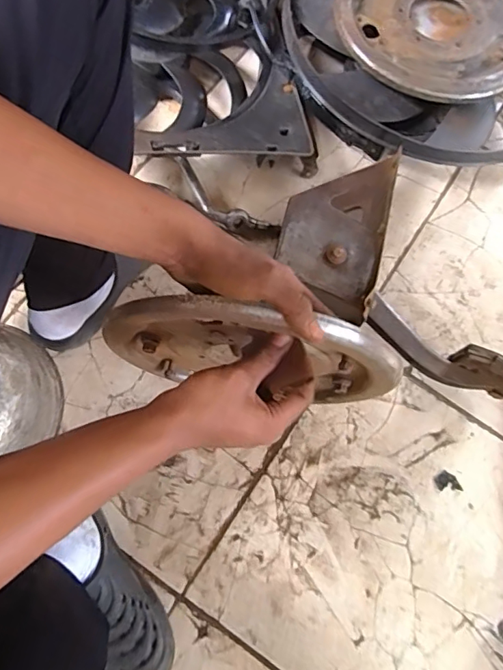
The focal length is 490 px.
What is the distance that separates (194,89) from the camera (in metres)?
0.735

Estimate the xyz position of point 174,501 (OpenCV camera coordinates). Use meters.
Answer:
(-0.098, 0.209, 0.620)

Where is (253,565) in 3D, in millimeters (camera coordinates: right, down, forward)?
(1, 282, 611)

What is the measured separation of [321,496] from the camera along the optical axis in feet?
2.096

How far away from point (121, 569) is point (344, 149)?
657 mm

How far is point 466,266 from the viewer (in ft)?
2.398

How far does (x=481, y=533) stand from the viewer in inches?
25.05

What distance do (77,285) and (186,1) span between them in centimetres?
48.8

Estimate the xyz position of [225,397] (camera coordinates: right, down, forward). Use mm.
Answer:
(-21, 48, 381)

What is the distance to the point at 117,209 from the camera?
350 mm

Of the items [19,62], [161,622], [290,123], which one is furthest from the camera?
[290,123]

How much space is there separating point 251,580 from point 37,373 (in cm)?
36.1

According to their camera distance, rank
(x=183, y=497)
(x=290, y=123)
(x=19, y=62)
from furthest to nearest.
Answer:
(x=290, y=123) > (x=183, y=497) > (x=19, y=62)

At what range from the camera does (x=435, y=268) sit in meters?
0.728

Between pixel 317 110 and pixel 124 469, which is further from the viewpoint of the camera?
pixel 317 110

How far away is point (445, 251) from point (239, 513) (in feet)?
1.552

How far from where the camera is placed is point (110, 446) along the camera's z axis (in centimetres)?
35.0

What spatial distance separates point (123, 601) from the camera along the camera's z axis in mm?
531

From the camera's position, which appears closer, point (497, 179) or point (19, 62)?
point (19, 62)

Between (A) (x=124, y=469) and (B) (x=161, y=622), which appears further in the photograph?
(B) (x=161, y=622)

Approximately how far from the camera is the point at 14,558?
0.307m

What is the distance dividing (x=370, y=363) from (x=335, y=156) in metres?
0.452

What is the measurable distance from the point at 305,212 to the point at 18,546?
517 millimetres
